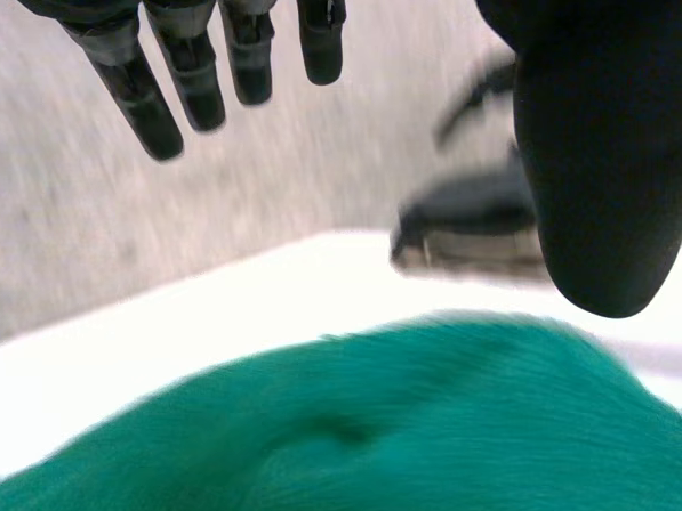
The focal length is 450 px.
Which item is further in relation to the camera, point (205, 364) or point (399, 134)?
point (399, 134)

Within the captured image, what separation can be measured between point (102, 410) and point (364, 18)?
3.109ft

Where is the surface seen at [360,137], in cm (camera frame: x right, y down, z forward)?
(4.3, -26.7, 100.9)

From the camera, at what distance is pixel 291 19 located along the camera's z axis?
83.7 cm

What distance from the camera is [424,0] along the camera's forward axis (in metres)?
1.157

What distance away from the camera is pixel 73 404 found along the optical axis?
1.177 ft

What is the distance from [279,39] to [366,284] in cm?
52.3

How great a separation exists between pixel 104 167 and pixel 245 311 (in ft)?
0.978

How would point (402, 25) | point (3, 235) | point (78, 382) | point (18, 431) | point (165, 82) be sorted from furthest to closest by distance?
point (402, 25), point (165, 82), point (3, 235), point (78, 382), point (18, 431)

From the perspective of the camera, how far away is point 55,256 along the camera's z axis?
22.62 inches

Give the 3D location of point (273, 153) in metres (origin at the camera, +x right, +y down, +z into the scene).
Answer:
(-0.125, -0.190, 0.829)

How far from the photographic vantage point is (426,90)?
3.918ft

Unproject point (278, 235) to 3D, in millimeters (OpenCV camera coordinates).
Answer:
(-120, -38, 854)

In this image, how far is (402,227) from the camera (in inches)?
23.50

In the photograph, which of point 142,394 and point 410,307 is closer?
point 142,394

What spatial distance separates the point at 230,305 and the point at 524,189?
0.373m

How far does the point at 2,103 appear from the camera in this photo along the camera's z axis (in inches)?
20.54

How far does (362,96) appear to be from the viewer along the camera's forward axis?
1.005 meters

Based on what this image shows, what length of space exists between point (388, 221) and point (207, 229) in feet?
1.668

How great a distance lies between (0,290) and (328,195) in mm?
591

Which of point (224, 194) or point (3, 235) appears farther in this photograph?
point (224, 194)

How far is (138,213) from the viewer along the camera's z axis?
65.3cm

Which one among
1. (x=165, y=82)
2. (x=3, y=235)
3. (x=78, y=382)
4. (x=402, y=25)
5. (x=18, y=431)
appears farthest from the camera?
(x=402, y=25)
